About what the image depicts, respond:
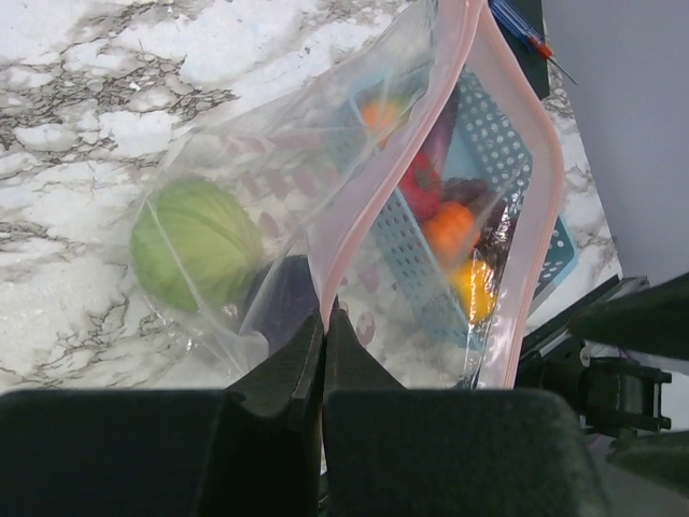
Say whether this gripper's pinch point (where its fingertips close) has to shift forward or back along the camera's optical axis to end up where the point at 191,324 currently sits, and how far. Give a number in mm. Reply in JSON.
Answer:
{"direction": "forward", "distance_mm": 203}

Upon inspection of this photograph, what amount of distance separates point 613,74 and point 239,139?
605 millimetres

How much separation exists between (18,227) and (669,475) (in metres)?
0.414

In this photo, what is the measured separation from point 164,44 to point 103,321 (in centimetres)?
25.4

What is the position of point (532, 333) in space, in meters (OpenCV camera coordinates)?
(0.258, 0.098, 0.589)

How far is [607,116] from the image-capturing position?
2.238 feet

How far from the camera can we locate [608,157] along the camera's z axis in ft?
2.298

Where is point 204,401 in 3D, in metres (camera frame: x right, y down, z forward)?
(-0.011, 0.011, 0.033)

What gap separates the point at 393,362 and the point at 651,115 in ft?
1.827

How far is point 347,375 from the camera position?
86 mm

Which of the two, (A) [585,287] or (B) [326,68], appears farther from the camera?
(A) [585,287]

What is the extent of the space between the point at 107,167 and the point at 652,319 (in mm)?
392

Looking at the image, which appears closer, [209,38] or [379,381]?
[379,381]

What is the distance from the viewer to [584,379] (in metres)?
0.523

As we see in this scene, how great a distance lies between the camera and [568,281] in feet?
2.091

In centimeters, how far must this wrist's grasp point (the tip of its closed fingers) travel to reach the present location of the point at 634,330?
15.2

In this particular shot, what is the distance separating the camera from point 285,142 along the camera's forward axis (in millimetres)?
434

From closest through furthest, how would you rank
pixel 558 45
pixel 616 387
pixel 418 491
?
pixel 418 491 → pixel 616 387 → pixel 558 45

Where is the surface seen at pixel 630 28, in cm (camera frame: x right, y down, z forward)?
(41.9, -34.9, 62.0)

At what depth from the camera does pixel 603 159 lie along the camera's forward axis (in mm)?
707

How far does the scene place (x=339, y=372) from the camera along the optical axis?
8.7 cm

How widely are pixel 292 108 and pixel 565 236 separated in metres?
0.356

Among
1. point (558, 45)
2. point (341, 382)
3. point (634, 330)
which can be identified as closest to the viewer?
point (341, 382)

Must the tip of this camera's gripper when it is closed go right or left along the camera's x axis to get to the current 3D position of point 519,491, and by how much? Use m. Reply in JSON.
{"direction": "right", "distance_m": 0.019}

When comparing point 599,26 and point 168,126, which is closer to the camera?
point 168,126

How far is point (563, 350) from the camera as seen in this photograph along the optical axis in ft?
1.992

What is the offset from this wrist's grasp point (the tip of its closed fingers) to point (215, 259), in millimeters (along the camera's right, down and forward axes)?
(-94, -22, 171)
